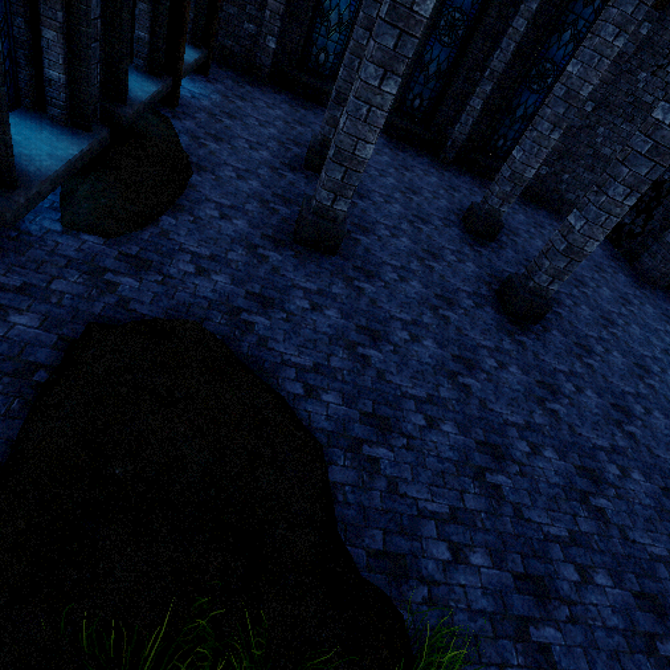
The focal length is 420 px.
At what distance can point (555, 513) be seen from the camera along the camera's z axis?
461 centimetres

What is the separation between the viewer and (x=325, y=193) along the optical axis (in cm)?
627

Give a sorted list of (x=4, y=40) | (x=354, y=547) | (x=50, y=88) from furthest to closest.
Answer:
(x=50, y=88) > (x=4, y=40) > (x=354, y=547)

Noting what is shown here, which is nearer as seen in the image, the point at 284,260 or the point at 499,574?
the point at 499,574

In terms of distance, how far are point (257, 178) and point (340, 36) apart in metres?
6.92

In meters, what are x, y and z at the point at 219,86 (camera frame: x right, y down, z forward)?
(-2.80, -5.98, 10.67)

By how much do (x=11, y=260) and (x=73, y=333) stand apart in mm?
1155

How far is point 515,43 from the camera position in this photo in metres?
11.7

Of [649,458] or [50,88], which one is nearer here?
[50,88]

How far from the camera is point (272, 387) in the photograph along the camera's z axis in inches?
174

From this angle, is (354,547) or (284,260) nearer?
(354,547)

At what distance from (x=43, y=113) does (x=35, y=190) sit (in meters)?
1.62

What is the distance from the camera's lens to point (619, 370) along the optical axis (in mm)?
7838

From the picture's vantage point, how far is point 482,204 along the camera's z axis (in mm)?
9868

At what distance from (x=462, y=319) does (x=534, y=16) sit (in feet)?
32.1

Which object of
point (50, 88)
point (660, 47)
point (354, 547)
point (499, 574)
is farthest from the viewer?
point (660, 47)

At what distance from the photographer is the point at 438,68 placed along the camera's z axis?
41.0ft

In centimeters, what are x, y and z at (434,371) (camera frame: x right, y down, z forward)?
(135, 51, 567)

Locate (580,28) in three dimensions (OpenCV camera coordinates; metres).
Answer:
(6.67, -8.25, 11.90)

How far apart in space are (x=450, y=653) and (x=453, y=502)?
1.57 metres

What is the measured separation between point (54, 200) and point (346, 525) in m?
5.08

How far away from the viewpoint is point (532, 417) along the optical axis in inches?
226

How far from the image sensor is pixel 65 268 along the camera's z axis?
456 centimetres
